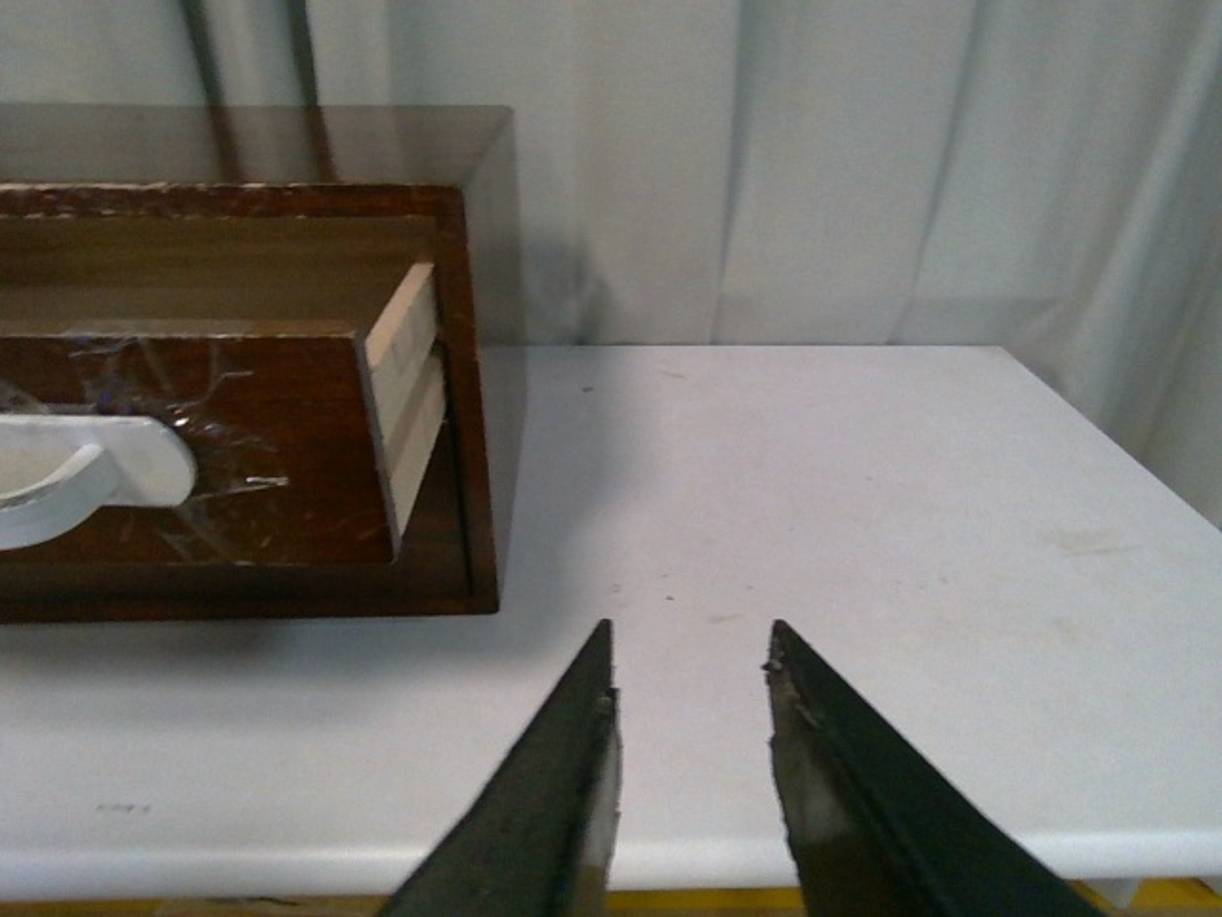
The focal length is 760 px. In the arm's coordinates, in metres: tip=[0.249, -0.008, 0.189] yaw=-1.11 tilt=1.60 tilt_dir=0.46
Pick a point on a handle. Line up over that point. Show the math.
Handle: at (94, 480)
Where the gripper would land: below the image
Gap right in the image ~ -0.150 m
Gap up in the image ~ 0.101 m
Image right, in the arm's axes = (cos(yaw), sin(yaw)) = (cos(-1.11), sin(-1.11)) = (0.445, -0.896)
Image up, in the arm's axes = (-sin(yaw), cos(yaw)) = (0.896, 0.445)
Move = gap right * image right + gap up * image up = -0.150 * (0.445, -0.896) + 0.101 * (0.896, 0.445) = (0.024, 0.179) m
Goal = tip + move = (0.249, -0.008) + (0.024, 0.179) = (0.273, 0.171) m
Length of the move = sqrt(0.024**2 + 0.179**2) = 0.181 m
Lined up before the move (within 0.02 m)? 0.181 >= 0.02, so no
